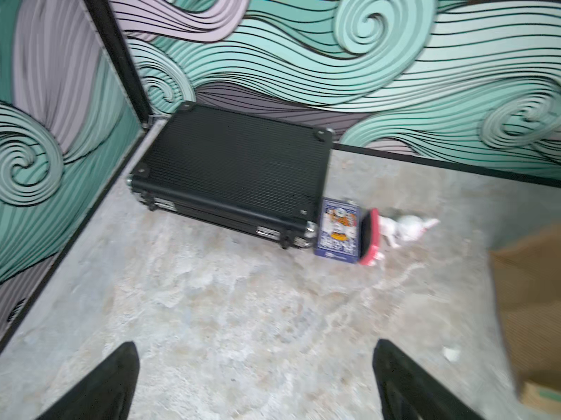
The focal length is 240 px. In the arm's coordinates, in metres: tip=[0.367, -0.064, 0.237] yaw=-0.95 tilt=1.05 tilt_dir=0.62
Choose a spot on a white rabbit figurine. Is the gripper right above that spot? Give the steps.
White rabbit figurine: pixel (410, 226)
Going straight down, the gripper lands at: (254, 368)
Error right in the picture: about 0.226 m
Error up in the picture: about 0.162 m
Picture right, in the arm's axes = (cos(yaw), sin(yaw)) = (cos(-0.95), sin(-0.95)) = (0.582, -0.813)
Picture up, in the arm's axes = (-sin(yaw), cos(yaw)) = (0.813, 0.582)
Move = error right * picture right + error up * picture up = 0.226 * (0.582, -0.813) + 0.162 * (0.813, 0.582) = (0.263, -0.089) m
Goal = tip + move = (0.367, -0.064) + (0.263, -0.089) = (0.630, -0.153) m
Distance to move = sqrt(0.263^2 + (-0.089)^2) = 0.278 m
Lined up (within 0.02 m)? 0.278 >= 0.02, so no
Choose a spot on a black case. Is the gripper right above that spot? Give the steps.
Black case: pixel (234, 169)
Going straight down, the gripper lands at: (254, 368)
Error right in the picture: about -0.029 m
Error up in the picture: about 0.246 m
Picture right, in the arm's axes = (cos(yaw), sin(yaw)) = (cos(-0.95), sin(-0.95)) = (0.582, -0.813)
Picture up, in the arm's axes = (-sin(yaw), cos(yaw)) = (0.813, 0.582)
Move = error right * picture right + error up * picture up = -0.029 * (0.582, -0.813) + 0.246 * (0.813, 0.582) = (0.183, 0.167) m
Goal = tip + move = (0.367, -0.064) + (0.183, 0.167) = (0.550, 0.103) m
Distance to move = sqrt(0.183^2 + 0.167^2) = 0.248 m
Lined up (within 0.02 m)? 0.248 >= 0.02, so no
